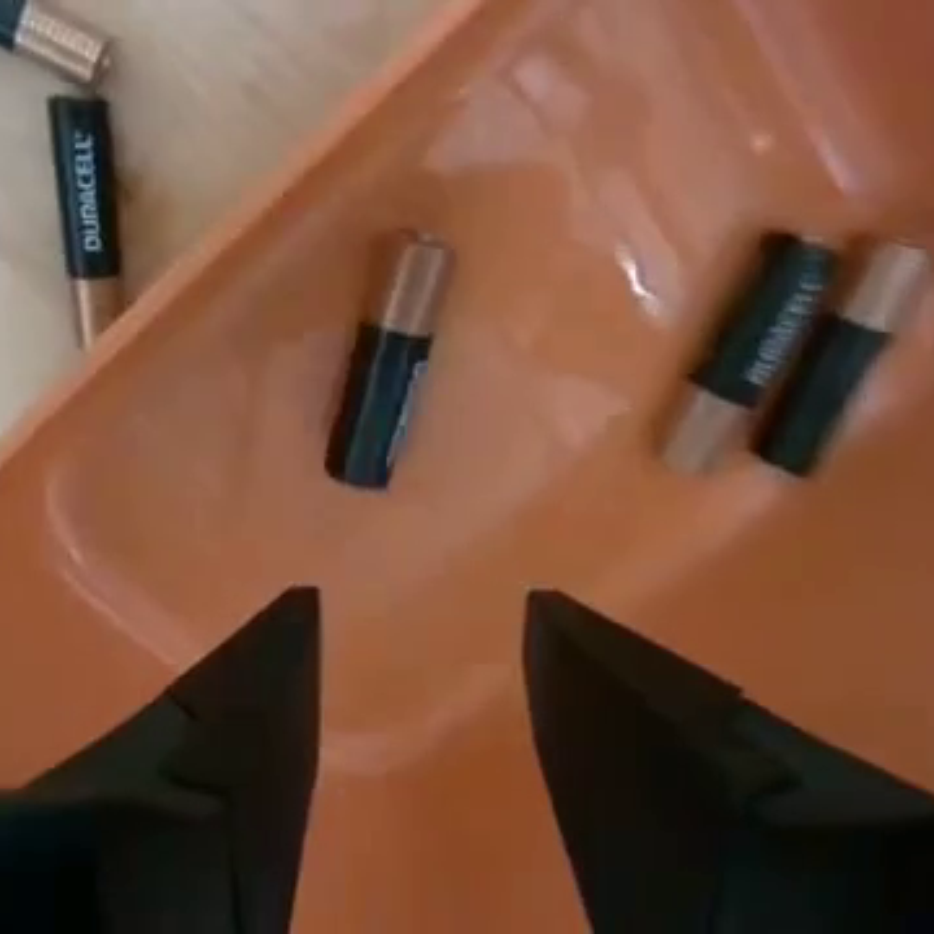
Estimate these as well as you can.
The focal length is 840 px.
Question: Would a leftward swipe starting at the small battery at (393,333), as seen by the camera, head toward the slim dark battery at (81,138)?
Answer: yes

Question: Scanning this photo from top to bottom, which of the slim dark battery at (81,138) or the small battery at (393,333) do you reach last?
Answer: the small battery

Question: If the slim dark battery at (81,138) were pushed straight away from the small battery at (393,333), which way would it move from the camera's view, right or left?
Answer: left

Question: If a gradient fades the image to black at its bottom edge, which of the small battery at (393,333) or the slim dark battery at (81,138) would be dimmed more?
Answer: the small battery

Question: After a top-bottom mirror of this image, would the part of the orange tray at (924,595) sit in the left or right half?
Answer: right

